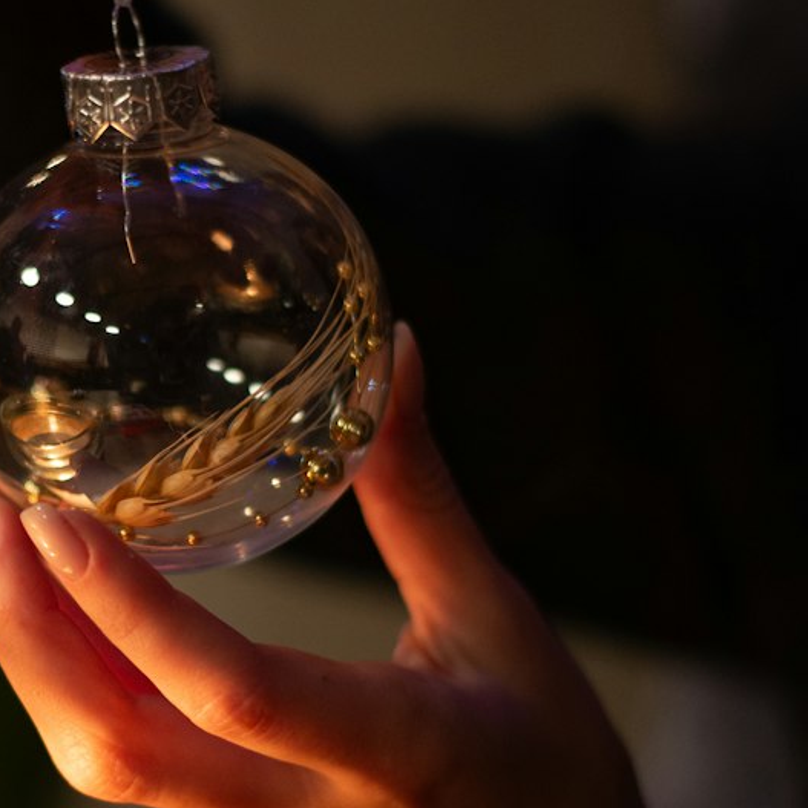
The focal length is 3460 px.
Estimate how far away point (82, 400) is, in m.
0.589
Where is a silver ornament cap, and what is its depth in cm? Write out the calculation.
Pixel: (141, 94)
Endpoints: (63, 101), (216, 88)
Apparent span = sqrt((216 - 63)^2 + (101 - 88)^2) = 154 px
Physical span ≈ 2.7 cm
Distance from the camera = focal length * physical span / apparent span = 3460 * 2.7 / 154 = 60.7 cm
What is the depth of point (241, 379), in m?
0.587
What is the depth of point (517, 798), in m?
0.672
